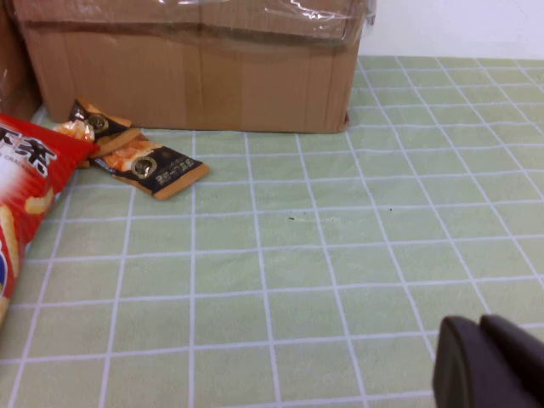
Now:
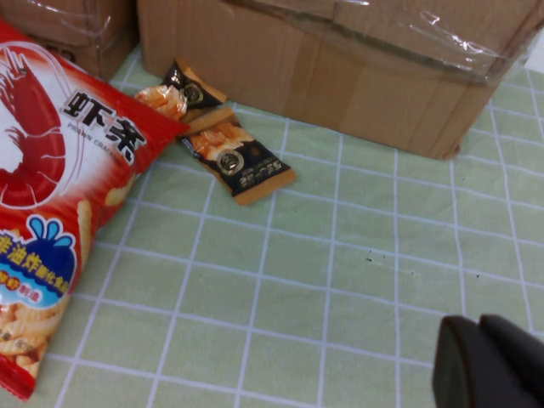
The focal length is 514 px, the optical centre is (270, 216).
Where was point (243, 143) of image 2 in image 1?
[153, 150]
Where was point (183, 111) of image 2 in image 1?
[91, 138]
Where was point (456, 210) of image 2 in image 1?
[359, 166]
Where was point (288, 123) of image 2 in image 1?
[194, 134]
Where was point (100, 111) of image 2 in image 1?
[7, 134]
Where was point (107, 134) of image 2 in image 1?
[16, 150]
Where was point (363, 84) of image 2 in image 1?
[247, 77]
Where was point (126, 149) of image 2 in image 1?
[37, 162]
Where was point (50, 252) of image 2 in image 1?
out of view
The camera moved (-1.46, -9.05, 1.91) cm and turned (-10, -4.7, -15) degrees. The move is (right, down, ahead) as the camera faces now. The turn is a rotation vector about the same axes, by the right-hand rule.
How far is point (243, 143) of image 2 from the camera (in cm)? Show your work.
In image 1: (153, 150)
Lens distortion: small
With the camera's turn undone = (153, 150) rotated by (10, 4.7, 15) degrees = (226, 34)
Parallax in y = 34 − 143 = -109 px
Pixels from centre = 34 − 216 = -182 px
Depth = (focal length × move down − pixels from centre × move ahead) / parallax = (514 × (-9.05) − (-182) × 1.91) / (-109) = (-4651.7 − (-347.62)) / (-109) = -4304.08 / (-109) = 39.5 cm
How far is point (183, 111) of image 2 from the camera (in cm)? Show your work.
In image 1: (91, 138)
Lens distortion: small
With the camera's turn undone = (91, 138) rotated by (10, 4.7, 15) degrees = (168, 6)
Parallax in y = 6 − 111 = -105 px
Pixels from centre = 6 − 216 = -210 px
Depth = (focal length × move down − pixels from centre × move ahead) / parallax = (514 × (-9.05) − (-210) × 1.91) / (-105) = (-4651.7 − (-401.1)) / (-105) = -4250.6 / (-105) = 40.5 cm
